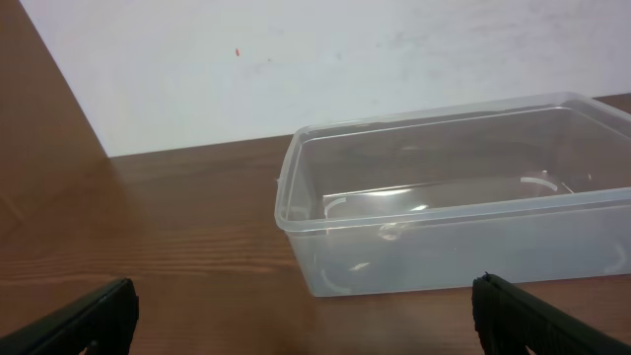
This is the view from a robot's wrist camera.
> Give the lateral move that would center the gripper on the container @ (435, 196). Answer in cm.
Right by 14.4 centimeters
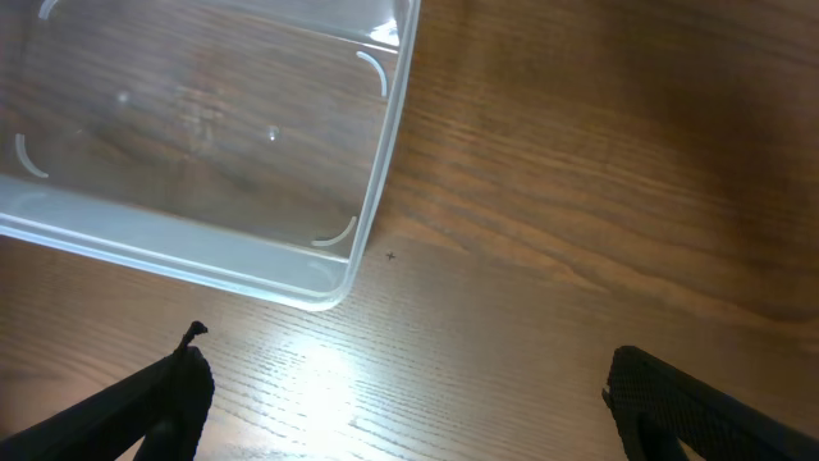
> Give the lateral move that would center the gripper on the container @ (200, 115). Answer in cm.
Left by 15.8 centimeters
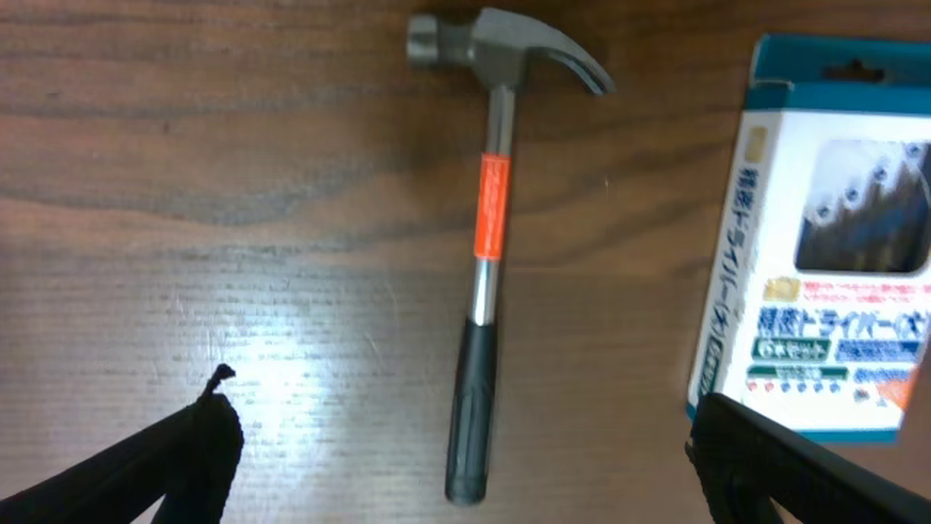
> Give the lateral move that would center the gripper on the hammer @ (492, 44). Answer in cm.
Right by 0.9 centimeters
